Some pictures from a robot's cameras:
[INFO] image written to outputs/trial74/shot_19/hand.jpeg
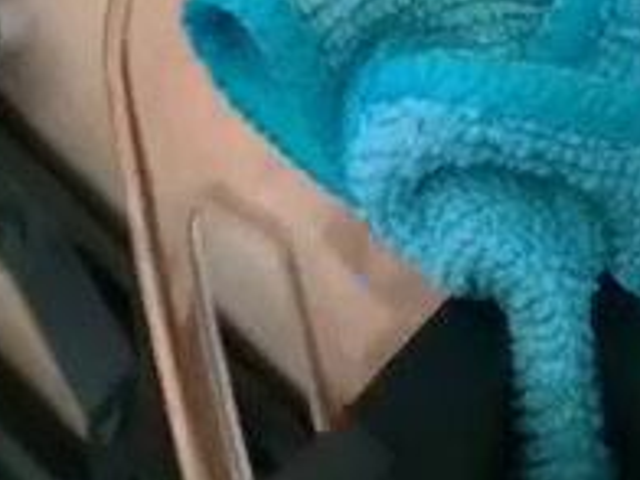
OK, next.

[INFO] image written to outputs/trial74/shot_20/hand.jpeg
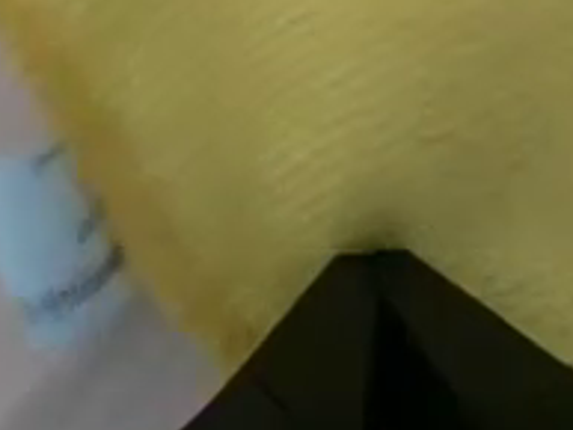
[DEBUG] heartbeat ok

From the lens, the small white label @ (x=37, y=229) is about 4.4 inches away.
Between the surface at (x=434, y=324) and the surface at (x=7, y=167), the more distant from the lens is the surface at (x=7, y=167).
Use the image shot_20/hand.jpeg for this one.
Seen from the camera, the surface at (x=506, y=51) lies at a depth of 3.9 inches.
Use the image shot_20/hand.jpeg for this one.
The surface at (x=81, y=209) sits 4.3 inches from the camera.
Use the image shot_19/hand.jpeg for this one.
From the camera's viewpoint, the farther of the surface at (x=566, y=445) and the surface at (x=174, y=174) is the surface at (x=174, y=174).
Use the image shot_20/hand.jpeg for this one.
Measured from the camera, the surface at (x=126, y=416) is 4.7 inches away.
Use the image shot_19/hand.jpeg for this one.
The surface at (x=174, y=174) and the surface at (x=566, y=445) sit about 7.3 inches from each other.
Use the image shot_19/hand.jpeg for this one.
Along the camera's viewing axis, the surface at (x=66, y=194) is 10.3 inches out.
